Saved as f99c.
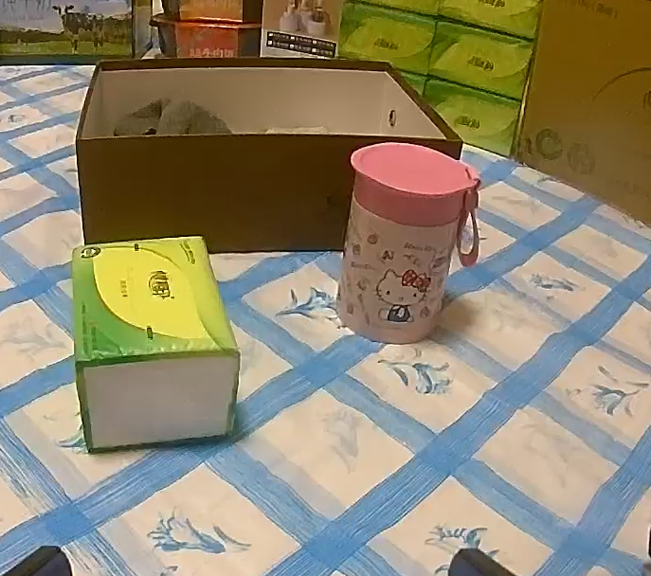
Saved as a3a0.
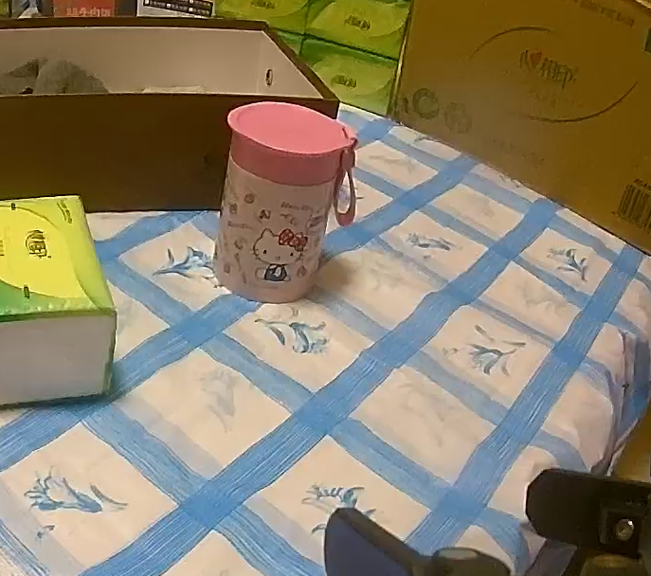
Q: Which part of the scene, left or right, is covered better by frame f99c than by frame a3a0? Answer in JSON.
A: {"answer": "left"}
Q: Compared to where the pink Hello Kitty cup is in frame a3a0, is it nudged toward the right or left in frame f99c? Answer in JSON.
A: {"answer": "right"}
